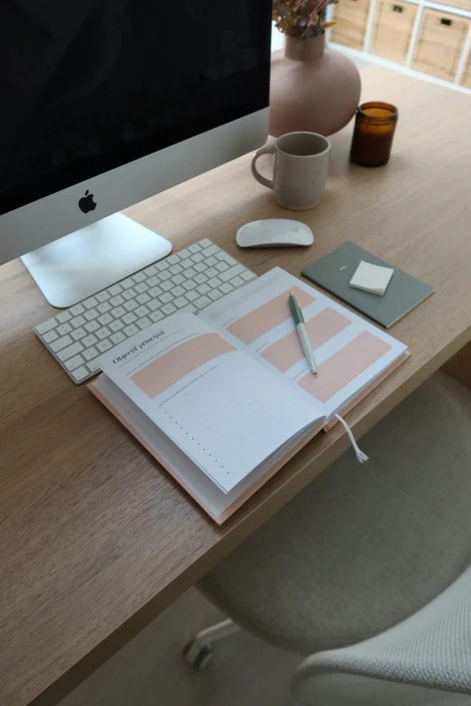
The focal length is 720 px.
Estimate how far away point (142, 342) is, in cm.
73.5
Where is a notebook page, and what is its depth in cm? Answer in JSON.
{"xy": [208, 397], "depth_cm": 68.5}
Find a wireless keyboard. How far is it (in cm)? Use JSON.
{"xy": [140, 305], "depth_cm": 81.0}
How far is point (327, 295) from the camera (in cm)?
82.4
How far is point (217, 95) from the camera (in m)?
0.87
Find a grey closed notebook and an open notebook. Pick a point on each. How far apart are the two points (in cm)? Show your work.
Grey closed notebook: at (364, 300), depth ~ 81.0 cm
Open notebook: at (241, 384), depth ~ 69.4 cm
Gap in the image plane ~ 16.6 cm
Depth gap = 81.0 - 69.4 = 11.6 cm
Straight-line distance = sqrt(gap in the image plane**2 + depth gap**2) = sqrt(16.6**2 + 11.6**2) = 20.3 cm
